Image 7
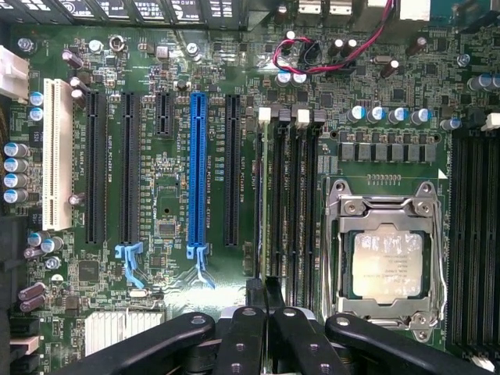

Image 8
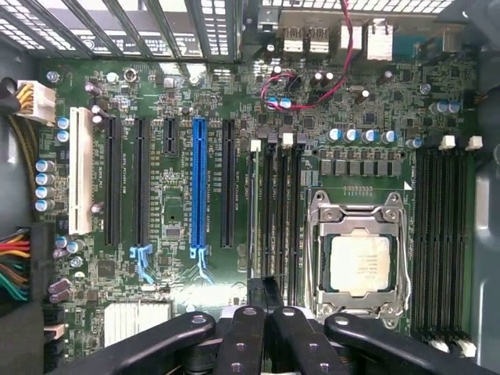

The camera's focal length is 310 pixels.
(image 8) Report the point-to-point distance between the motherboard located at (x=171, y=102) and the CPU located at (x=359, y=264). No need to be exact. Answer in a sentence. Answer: In the real scene, the motherboard located at (x=171, y=102) and the CPU located at (x=359, y=264) are separated by 18 centimetres, point to point.
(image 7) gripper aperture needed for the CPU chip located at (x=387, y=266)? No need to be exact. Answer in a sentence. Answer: The estimated width of the CPU chip located at (x=387, y=266) is 4 centimetres.
